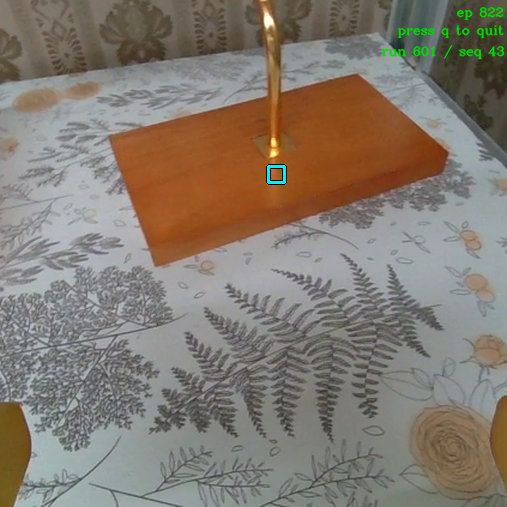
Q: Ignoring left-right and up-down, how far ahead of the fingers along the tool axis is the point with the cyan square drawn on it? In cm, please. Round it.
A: 23 cm
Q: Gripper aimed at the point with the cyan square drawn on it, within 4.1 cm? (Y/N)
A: Y
